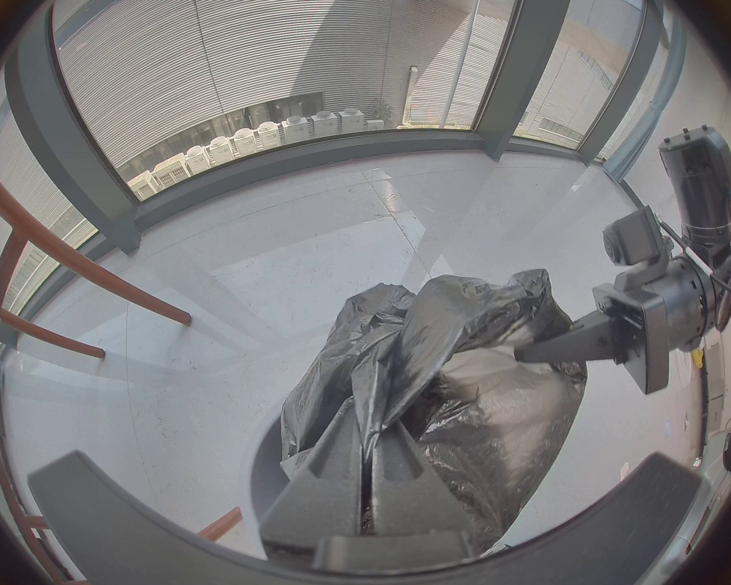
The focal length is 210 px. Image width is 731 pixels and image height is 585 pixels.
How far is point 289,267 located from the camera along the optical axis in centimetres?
44.9

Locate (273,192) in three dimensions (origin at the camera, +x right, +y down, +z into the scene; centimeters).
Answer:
(-26.4, -28.9, 54.1)

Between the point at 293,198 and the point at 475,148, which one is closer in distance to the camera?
the point at 293,198

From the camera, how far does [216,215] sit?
495mm

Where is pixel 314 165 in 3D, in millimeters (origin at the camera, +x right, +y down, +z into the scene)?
(-161, -406, 597)

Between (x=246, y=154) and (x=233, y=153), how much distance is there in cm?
4.2

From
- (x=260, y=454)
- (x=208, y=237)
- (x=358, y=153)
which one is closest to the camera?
(x=260, y=454)

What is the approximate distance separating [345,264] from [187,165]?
1.947ft

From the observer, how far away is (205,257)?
0.440 metres

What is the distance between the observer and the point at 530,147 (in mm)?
852

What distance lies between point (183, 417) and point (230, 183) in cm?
62.3

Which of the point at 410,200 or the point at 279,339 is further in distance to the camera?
the point at 410,200

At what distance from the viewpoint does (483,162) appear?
73.2 centimetres

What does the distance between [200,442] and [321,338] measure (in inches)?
12.99

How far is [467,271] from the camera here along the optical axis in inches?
19.41

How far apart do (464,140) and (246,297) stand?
0.975 metres

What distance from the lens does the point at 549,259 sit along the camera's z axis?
55.1 centimetres

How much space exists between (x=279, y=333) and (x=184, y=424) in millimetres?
283

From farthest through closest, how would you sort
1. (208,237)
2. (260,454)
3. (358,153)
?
(358,153)
(208,237)
(260,454)

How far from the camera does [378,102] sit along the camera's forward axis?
0.543 meters

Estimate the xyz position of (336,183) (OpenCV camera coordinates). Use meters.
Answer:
(-0.083, -0.318, 0.571)

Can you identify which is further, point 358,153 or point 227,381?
point 358,153

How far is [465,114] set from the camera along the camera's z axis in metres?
0.674
